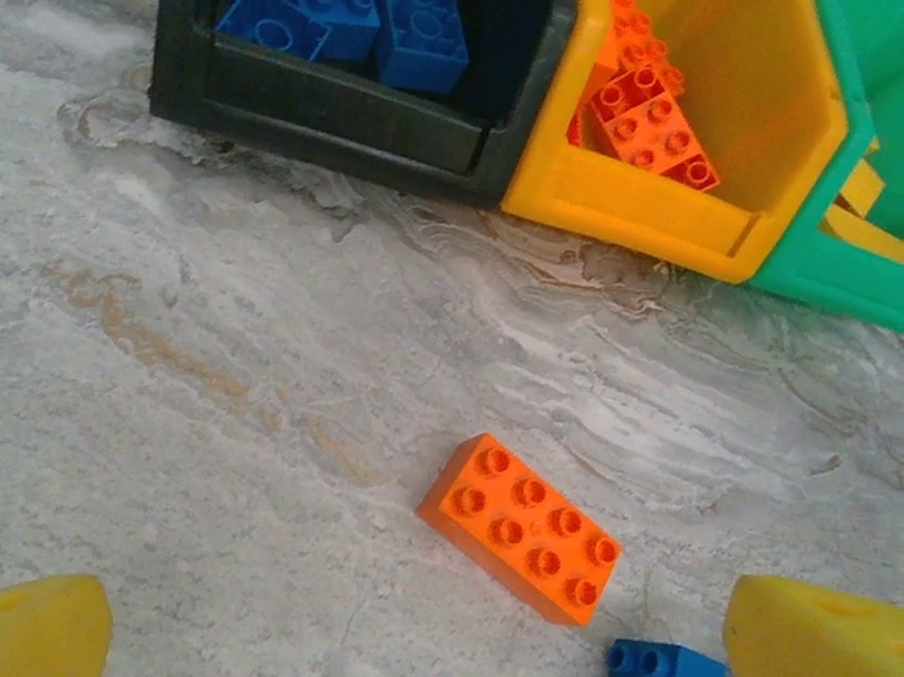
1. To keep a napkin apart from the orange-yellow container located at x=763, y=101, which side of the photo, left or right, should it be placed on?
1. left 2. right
1. left
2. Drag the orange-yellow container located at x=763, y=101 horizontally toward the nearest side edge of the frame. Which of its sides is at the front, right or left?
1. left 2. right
2. right
